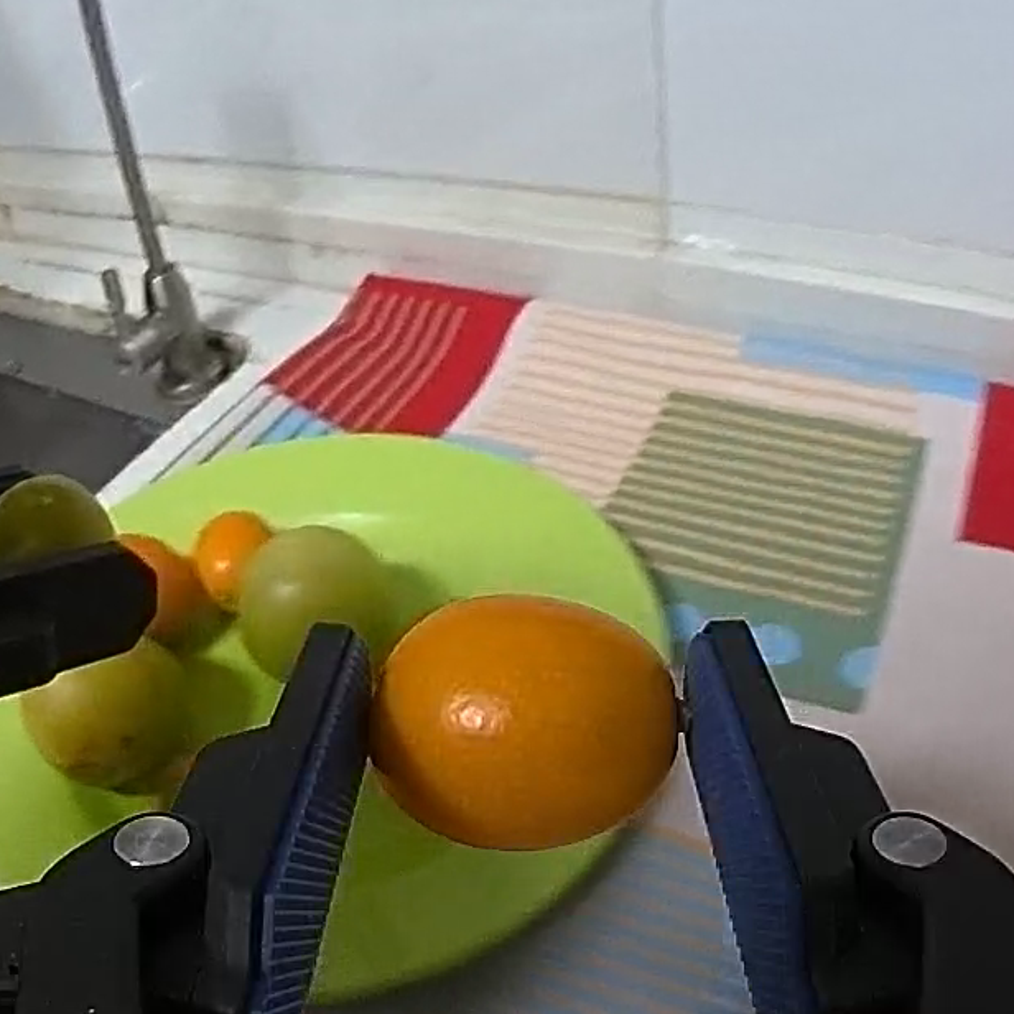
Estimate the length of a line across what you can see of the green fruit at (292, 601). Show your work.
Actual span ~ 4.7 cm
Edge pixels: (238, 613), (392, 582)
Apparent span = sqrt((392 - 238)**2 + (613 - 582)**2) = 157 px
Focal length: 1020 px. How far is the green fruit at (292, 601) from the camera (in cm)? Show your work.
Distance from the camera = focal length * actual span / apparent span = 1020 * 4.7 / 157 = 30.5 cm
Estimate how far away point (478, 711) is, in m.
0.105
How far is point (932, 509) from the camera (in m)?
0.343
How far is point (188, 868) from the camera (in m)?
0.073
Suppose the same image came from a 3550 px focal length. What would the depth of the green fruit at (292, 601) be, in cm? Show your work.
Distance from the camera = focal length * actual span / apparent span = 3550 * 4.7 / 157 = 106.3 cm
